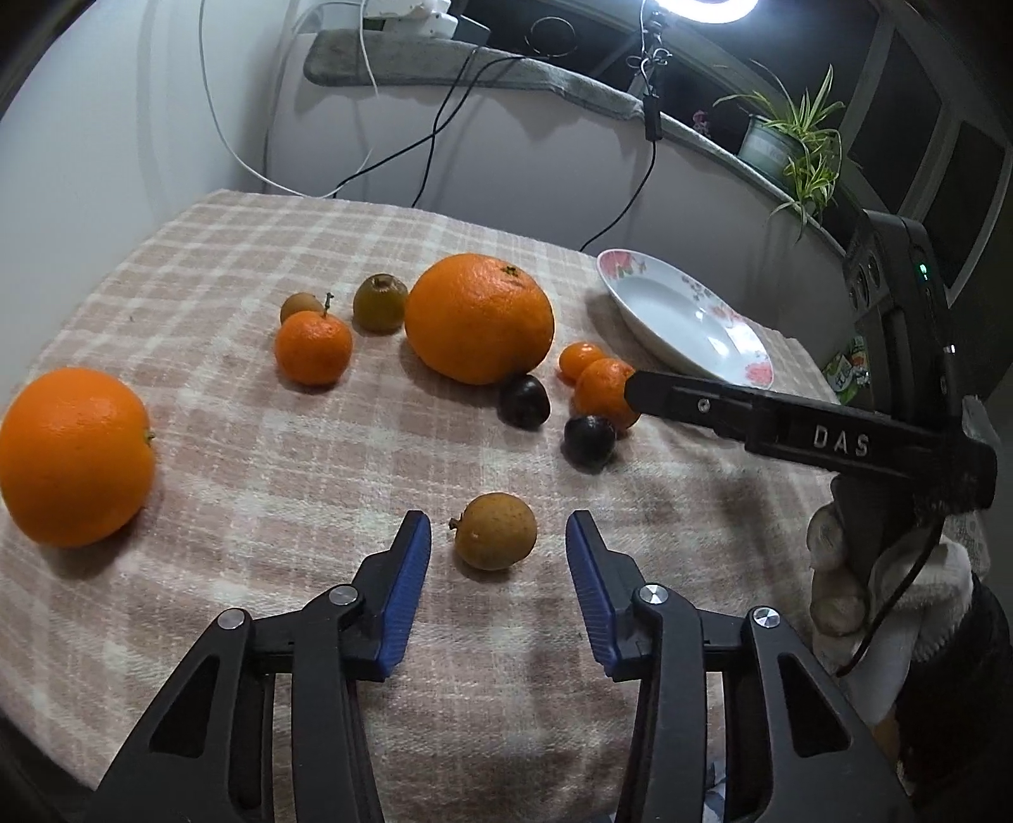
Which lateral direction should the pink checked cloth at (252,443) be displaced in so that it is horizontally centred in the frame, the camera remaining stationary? right
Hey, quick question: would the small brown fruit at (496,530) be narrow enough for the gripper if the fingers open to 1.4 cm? no
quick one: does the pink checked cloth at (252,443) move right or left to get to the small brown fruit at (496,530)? right
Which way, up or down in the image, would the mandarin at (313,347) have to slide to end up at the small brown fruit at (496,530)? down
